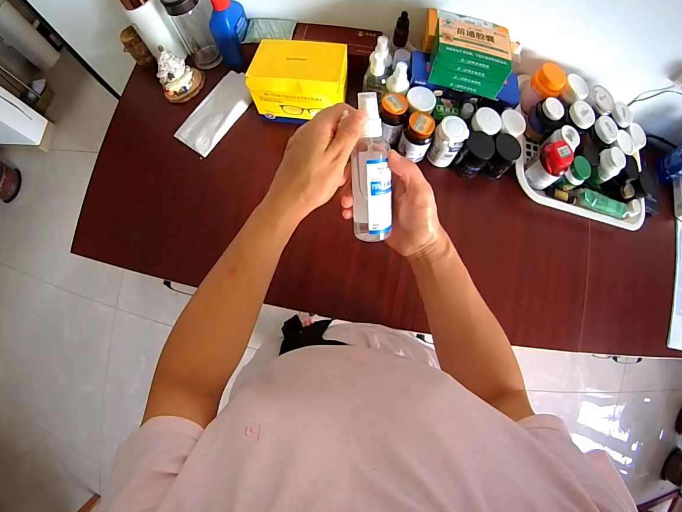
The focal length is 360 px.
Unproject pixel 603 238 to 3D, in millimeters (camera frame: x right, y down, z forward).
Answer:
(527, -28, 584)

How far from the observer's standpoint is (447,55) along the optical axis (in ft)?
1.412

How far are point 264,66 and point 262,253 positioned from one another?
13.14 inches

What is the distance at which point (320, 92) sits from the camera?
19.61 inches

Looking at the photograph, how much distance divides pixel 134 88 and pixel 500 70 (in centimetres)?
70.9

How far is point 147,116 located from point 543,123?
753mm

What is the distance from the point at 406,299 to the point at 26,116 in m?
1.985

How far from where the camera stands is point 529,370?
1332 mm

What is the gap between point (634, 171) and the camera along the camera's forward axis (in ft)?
1.624

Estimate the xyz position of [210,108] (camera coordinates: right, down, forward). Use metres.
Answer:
(-0.242, -0.279, 0.611)

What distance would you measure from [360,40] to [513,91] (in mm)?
285

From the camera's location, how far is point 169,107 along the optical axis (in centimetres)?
61.3

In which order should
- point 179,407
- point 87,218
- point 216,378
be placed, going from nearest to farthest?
point 179,407 → point 216,378 → point 87,218

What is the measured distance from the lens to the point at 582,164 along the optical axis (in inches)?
19.44

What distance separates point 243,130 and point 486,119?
1.372 feet

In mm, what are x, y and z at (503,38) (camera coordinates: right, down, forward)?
(248, -313, 424)

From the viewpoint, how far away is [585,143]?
1.708 feet

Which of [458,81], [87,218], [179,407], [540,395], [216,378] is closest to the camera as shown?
[179,407]

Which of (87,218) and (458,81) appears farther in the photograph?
(87,218)

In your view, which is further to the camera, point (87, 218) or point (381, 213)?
point (87, 218)

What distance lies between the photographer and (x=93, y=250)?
564 millimetres

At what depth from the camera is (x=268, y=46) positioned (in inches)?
19.83
